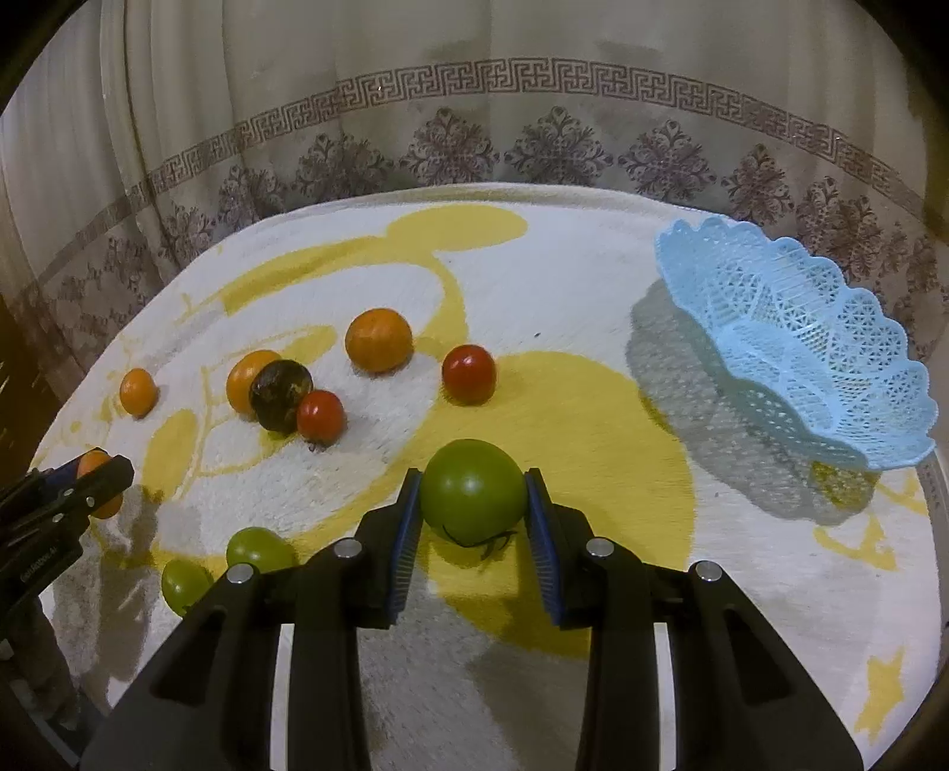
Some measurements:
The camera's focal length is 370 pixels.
Q: Is the sign of range_to(the red tomato @ column 469, row 376) minus range_to(the green tomato @ column 473, row 496) negative or positive?
A: positive
Q: Using screen coordinates where y increases downward, is the dy needed to move a cursor from the green tomato @ column 473, row 496 to the red tomato @ column 469, row 376 positive or negative?
A: negative
Q: A horizontal line sweeps down the photo from the top edge. Which of the red tomato @ column 469, row 376 or the green tomato @ column 473, row 496 does it touch first?
A: the red tomato
